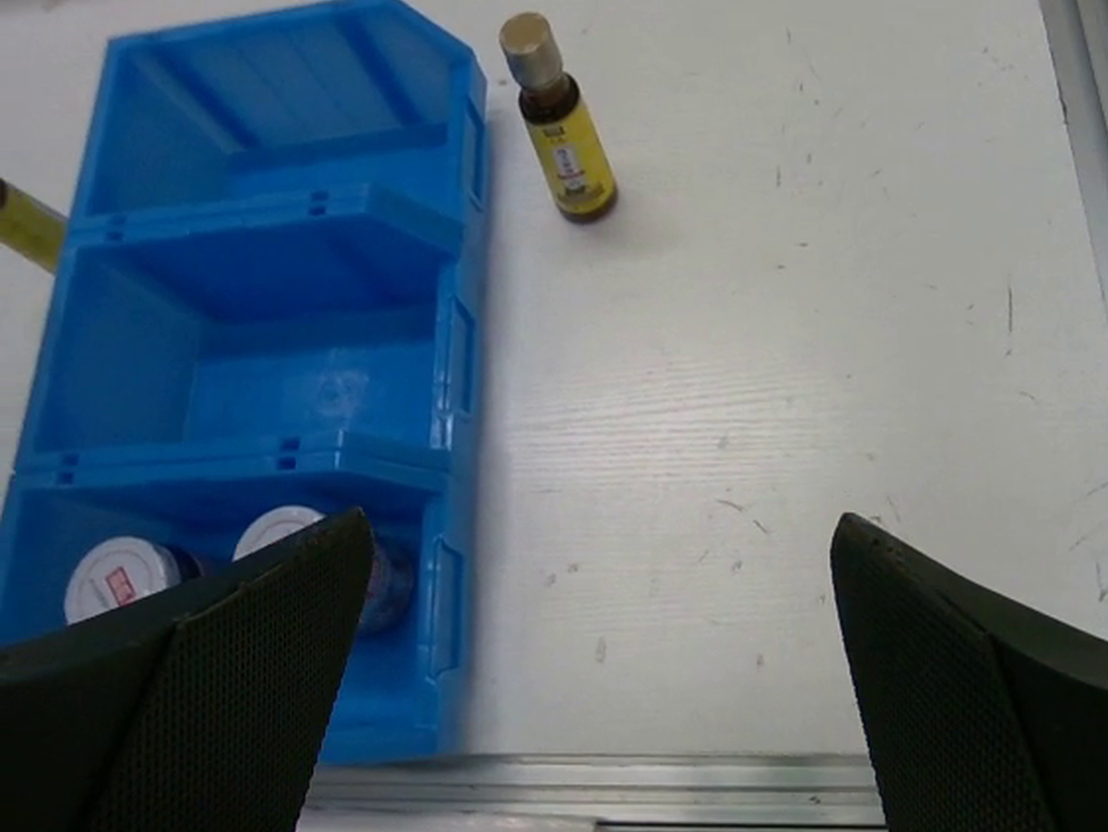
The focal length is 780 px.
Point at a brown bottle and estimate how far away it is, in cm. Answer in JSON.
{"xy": [554, 109], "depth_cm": 44.0}
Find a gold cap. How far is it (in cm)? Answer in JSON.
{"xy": [527, 44], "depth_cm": 40.0}
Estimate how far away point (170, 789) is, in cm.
8.6
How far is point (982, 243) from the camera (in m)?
0.49
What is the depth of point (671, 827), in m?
0.42
